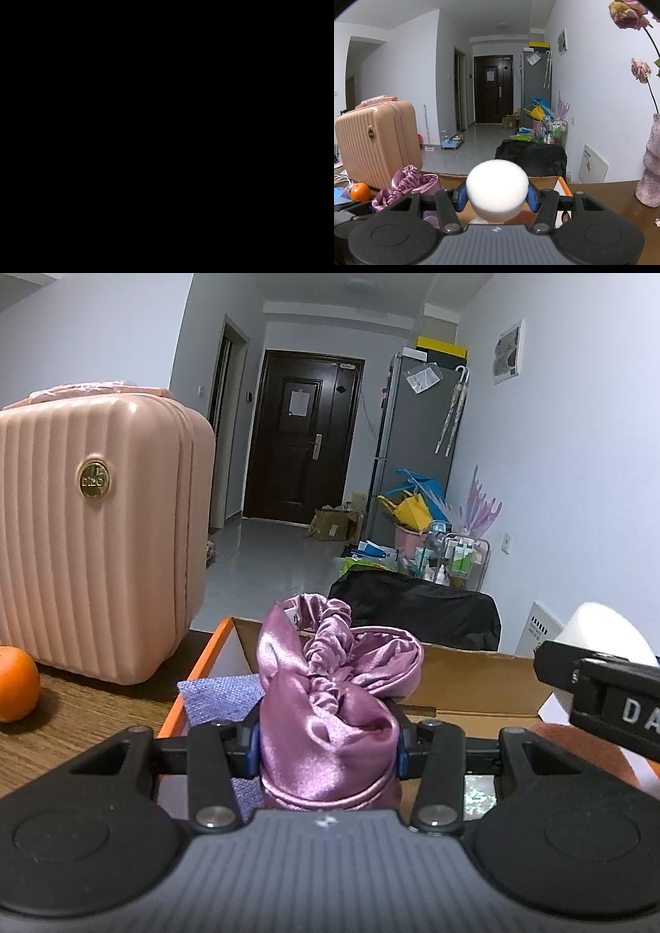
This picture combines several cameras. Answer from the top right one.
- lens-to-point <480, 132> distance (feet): 12.4
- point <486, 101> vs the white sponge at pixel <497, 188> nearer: white sponge at pixel <497, 188>
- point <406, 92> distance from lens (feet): 7.7
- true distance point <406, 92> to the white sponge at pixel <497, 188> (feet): 9.9
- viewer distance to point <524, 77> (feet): 8.2
